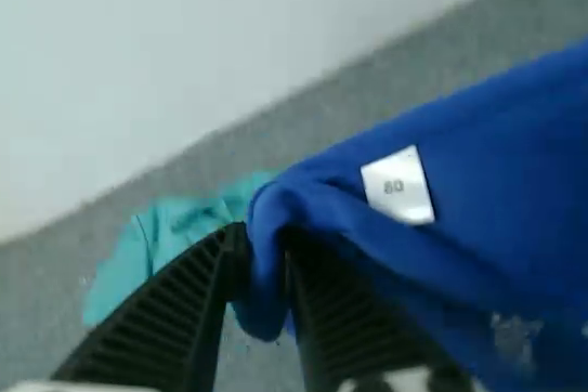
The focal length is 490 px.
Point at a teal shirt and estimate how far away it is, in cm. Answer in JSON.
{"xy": [173, 232], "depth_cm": 43.9}
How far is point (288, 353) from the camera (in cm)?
39.2
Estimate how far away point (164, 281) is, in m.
0.106
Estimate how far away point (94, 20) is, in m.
0.470
